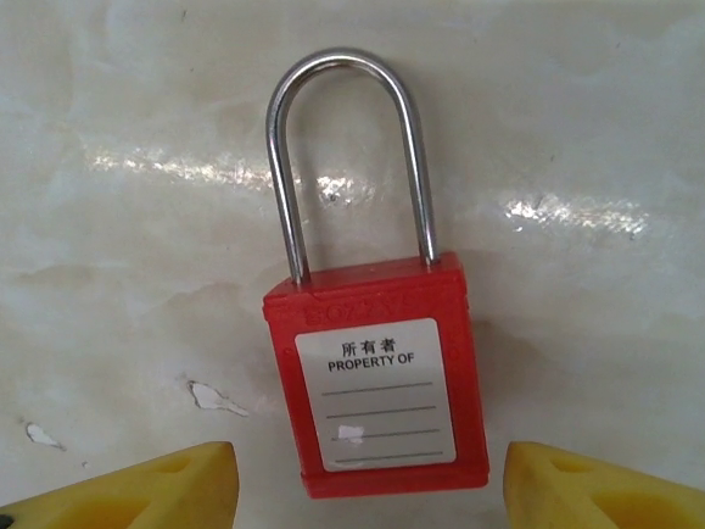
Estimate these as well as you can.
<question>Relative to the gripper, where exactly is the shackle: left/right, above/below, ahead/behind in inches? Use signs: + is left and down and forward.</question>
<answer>[0.3, -2.8, 1.3]</answer>
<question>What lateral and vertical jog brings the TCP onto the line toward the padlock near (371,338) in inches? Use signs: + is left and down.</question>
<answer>[0.0, -1.0]</answer>
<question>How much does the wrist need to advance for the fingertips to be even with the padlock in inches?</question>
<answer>0.3</answer>
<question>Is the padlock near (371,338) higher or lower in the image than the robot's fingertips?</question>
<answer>higher</answer>
